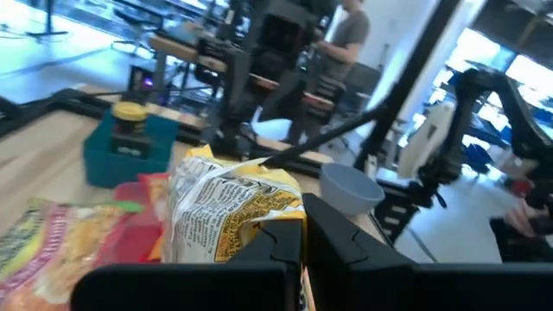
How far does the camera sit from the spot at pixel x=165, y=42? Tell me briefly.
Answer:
1.74 m or so.
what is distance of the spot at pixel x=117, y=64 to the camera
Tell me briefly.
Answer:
Approximately 3.63 m.
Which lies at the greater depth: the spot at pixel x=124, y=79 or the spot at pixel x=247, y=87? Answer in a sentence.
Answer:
It would be the spot at pixel x=124, y=79.
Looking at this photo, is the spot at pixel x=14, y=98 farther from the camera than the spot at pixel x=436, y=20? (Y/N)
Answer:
Y
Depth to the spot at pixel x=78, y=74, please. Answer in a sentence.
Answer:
Its depth is about 2.88 m.
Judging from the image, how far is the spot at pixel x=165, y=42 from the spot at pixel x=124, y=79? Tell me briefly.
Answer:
Approximately 1.86 m.
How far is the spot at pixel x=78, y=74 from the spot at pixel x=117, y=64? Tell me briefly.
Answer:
Roughly 0.83 m in a straight line.
